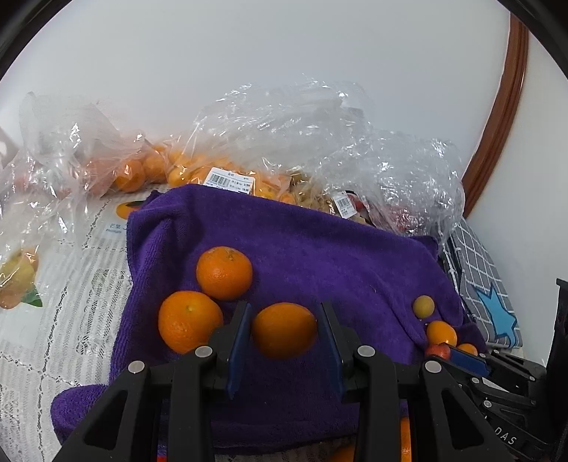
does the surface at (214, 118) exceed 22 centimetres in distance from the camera yes
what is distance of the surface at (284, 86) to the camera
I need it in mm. Around 269 millimetres.
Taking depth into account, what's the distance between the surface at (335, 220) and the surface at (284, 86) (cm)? Roughly 19.5 centimetres in a straight line.
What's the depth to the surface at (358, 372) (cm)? Maybe 7.0 centimetres.
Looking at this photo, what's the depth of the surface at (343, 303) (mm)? 198 millimetres, roughly.
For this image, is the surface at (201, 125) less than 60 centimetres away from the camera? yes
